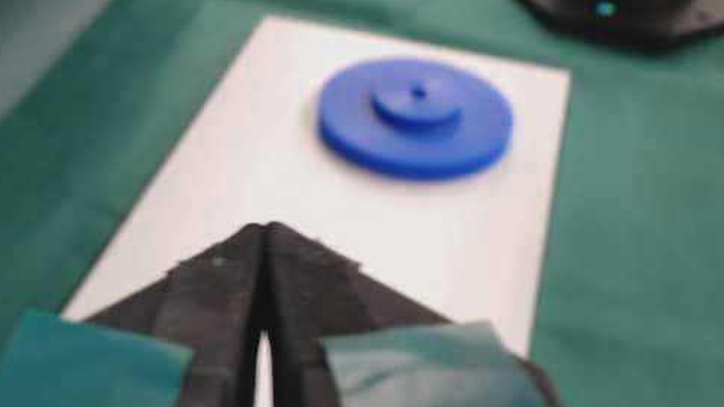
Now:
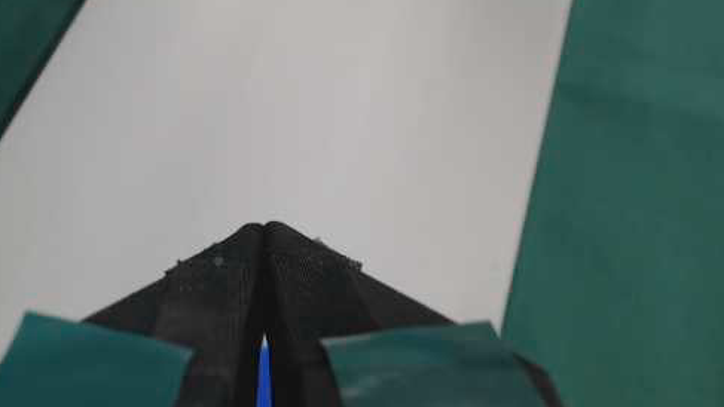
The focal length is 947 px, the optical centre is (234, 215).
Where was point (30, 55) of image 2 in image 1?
[52, 300]
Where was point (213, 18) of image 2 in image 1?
hidden
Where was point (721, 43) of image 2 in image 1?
[683, 287]
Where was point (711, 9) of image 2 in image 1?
[671, 258]
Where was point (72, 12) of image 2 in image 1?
[91, 263]
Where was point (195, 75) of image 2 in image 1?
hidden
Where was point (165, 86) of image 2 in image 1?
hidden
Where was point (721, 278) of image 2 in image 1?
out of view
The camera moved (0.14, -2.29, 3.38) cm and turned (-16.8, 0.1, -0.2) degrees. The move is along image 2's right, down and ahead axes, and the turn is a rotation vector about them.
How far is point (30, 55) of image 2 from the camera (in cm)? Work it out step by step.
In image 1: (52, 300)
Lens distortion: small
With the camera's turn undone = (52, 300) rotated by (16.8, -0.1, 0.2) degrees = (47, 19)
Parallax in y = 19 - 55 = -36 px
Pixels from centre = 19 - 215 = -196 px
Depth = (focal length * move down - pixels from centre * move ahead) / parallax = (947 * (-2.29) - (-196) * 3.38) / (-36) = (-2168.63 - (-662.48)) / (-36) = -1506.15 / (-36) = 41.8 cm
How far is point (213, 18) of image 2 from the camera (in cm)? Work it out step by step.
In image 1: hidden, so can't triangulate
Depth: about 43.8 cm
